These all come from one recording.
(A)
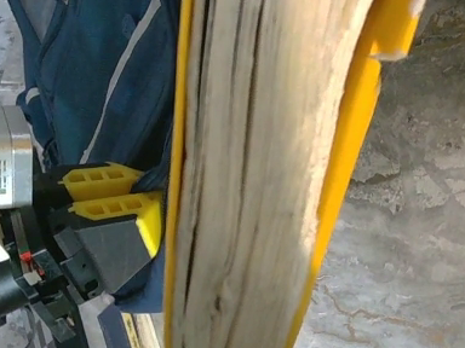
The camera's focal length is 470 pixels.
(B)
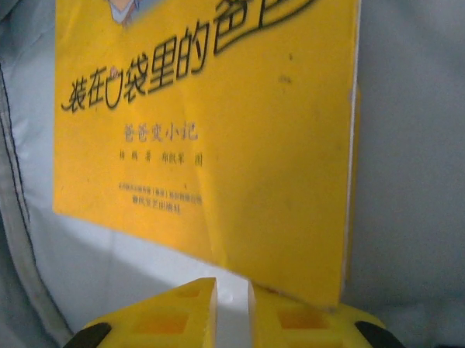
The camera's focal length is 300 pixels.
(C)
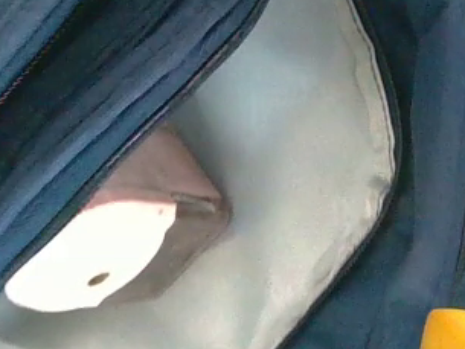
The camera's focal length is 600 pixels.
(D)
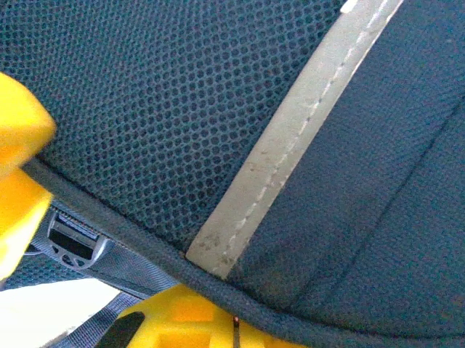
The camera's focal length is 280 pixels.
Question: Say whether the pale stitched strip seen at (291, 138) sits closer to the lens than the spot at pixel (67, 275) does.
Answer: Yes.

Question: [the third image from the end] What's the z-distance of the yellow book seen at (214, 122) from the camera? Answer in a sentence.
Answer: It's 0.090 metres away.

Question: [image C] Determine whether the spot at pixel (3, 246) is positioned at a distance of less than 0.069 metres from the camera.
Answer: No.

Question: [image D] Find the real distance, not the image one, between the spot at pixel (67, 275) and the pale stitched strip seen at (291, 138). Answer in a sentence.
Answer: It's about 0.181 metres.

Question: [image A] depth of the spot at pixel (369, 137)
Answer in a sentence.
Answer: It's about 0.244 metres away.

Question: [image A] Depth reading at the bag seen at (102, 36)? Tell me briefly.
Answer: 0.347 metres or so.

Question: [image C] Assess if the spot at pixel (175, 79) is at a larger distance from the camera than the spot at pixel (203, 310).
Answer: No.

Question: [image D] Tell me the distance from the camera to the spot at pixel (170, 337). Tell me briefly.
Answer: Approximately 0.059 metres.

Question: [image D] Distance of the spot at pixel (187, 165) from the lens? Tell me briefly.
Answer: Estimated at 0.075 metres.

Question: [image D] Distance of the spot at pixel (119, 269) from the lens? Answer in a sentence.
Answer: That's 0.165 metres.

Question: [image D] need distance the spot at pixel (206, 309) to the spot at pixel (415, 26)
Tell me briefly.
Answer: Looks like 0.090 metres.

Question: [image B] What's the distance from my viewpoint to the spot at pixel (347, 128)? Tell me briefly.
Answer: 0.066 metres from the camera.

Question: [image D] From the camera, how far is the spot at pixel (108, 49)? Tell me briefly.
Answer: 0.081 metres, roughly.

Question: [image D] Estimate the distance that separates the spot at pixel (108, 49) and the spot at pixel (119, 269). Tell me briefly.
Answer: Around 0.128 metres, point to point.

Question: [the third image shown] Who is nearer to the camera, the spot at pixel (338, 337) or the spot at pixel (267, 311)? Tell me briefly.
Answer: The spot at pixel (338, 337), I think.

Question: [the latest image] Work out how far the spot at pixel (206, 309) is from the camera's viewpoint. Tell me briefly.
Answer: Looks like 0.066 metres.

